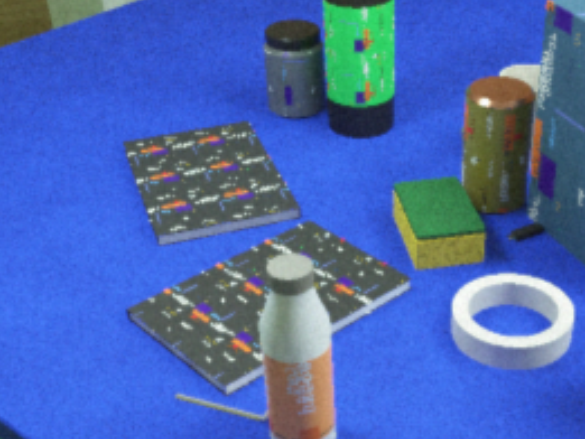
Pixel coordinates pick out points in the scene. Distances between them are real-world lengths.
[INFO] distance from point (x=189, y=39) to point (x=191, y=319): 66 centimeters
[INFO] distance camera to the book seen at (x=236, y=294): 85 centimeters
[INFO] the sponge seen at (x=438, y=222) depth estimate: 88 centimeters
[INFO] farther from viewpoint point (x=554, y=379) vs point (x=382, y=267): point (x=382, y=267)
